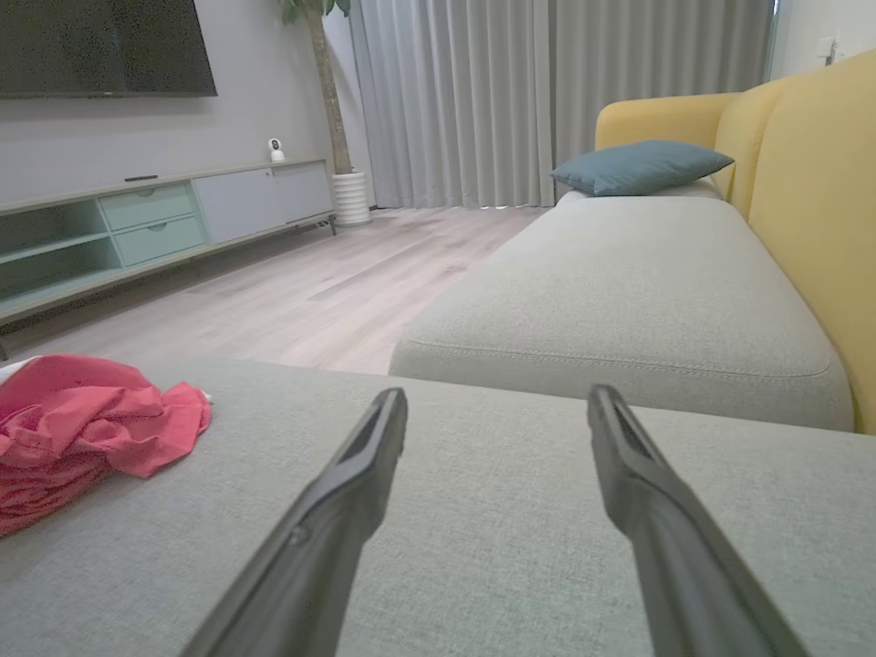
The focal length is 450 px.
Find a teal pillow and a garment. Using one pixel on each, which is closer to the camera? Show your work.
Teal pillow: pixel (632, 170), depth ≈ 144.8 cm
Garment: pixel (61, 421), depth ≈ 28.3 cm
Depths: 28.3 < 144.8
Closer: garment
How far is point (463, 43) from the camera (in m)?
3.289
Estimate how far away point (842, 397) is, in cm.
46.4
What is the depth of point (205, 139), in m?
2.461
